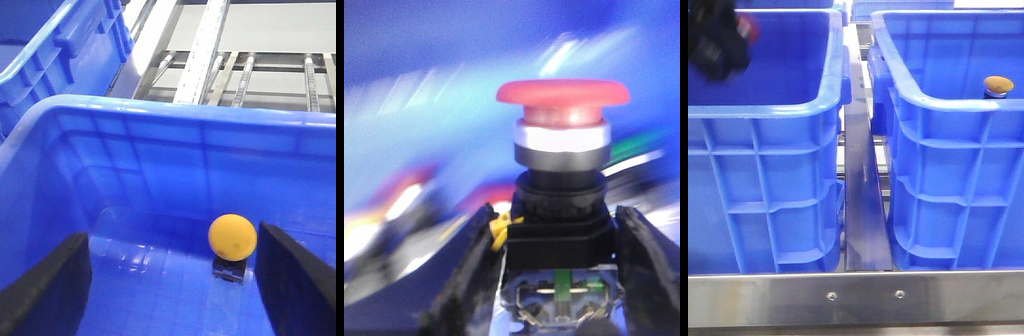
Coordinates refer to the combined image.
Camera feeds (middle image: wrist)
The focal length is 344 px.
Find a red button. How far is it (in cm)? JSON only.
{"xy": [563, 94], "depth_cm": 9.8}
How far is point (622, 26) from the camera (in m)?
0.26
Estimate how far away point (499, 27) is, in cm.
25.1
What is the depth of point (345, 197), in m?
0.24
